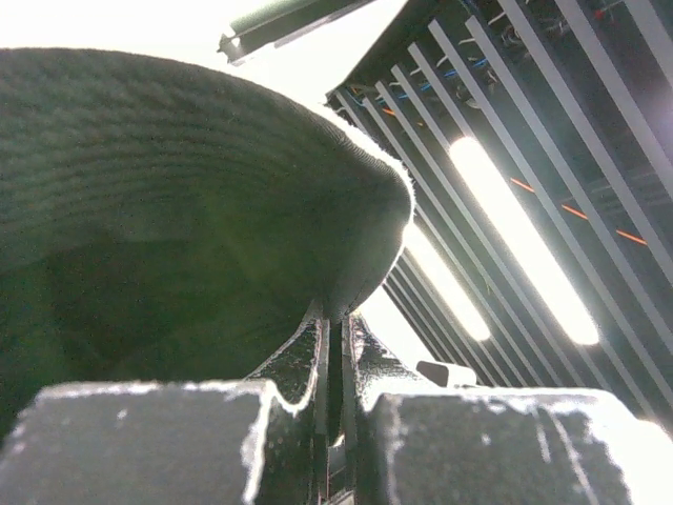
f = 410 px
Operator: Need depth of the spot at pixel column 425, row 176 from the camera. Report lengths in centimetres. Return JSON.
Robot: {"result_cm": 224.5}
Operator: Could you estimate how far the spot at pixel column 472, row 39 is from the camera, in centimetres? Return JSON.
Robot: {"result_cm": 156.8}
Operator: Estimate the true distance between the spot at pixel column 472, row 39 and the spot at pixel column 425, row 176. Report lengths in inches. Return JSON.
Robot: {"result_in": 31.1}
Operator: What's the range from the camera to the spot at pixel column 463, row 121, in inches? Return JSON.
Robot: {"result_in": 71.0}
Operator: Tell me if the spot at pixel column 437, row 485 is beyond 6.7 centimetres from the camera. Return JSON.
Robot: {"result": false}
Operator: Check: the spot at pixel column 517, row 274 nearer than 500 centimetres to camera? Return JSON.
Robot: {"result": true}
